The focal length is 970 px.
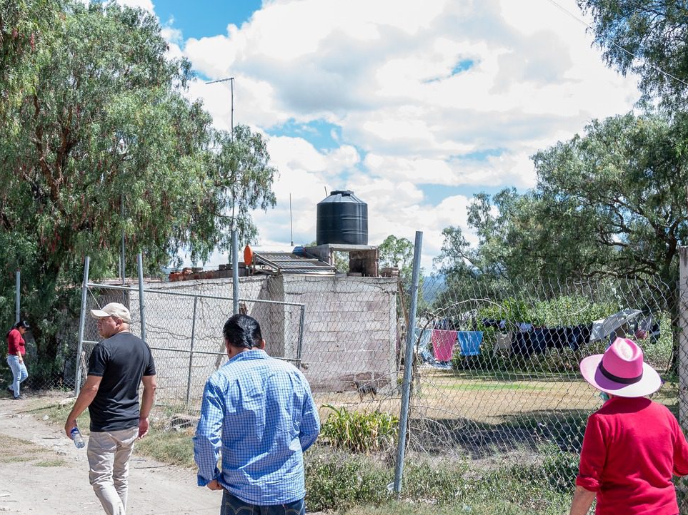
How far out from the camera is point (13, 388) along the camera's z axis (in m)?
20.5

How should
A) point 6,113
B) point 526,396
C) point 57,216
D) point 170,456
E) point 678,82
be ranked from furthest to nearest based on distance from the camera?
point 57,216 > point 678,82 > point 6,113 > point 170,456 > point 526,396

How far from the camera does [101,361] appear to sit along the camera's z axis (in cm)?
691

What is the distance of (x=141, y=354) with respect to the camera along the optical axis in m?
7.12

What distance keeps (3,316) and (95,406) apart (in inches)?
648

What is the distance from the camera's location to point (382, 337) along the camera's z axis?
22091mm

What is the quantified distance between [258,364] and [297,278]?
16688 millimetres

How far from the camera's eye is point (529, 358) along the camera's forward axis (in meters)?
7.55

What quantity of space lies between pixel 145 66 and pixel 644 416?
21446mm

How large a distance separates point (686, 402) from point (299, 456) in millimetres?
2440

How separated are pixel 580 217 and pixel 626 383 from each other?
2253cm

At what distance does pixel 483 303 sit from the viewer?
26.4 ft

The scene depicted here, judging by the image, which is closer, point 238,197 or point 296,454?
point 296,454

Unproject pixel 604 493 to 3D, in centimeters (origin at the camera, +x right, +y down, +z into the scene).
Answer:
(110, 100, 406)

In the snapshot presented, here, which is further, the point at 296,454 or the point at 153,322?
the point at 153,322

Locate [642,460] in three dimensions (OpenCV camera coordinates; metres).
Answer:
(1.25, 0.85, 4.01)

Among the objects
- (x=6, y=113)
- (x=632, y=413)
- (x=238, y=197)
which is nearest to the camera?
(x=632, y=413)

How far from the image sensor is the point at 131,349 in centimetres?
706

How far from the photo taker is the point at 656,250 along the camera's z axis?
25.6m

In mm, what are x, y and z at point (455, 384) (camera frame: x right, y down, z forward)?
(1035, 1189, 8961)

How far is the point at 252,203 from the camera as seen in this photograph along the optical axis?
4007cm

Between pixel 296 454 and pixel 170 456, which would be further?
pixel 170 456

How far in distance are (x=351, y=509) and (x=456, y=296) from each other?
2106mm
